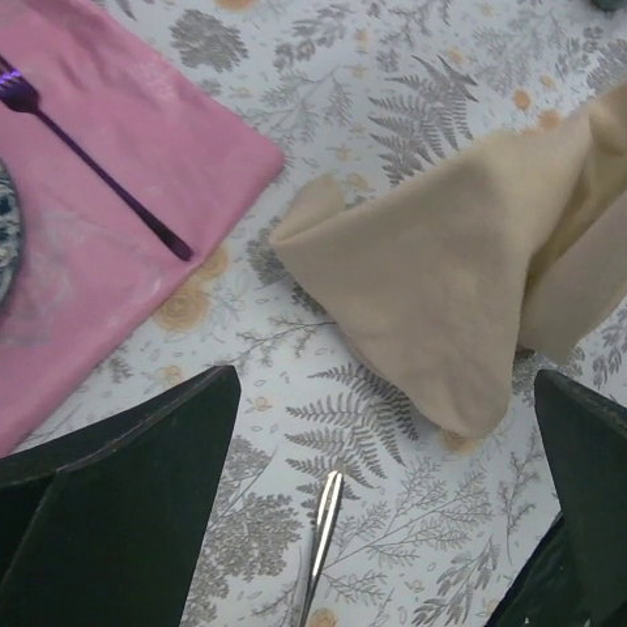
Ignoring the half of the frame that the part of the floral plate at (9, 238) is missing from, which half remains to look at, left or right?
left
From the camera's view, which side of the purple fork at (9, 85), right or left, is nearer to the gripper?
right
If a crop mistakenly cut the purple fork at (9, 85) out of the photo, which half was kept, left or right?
right
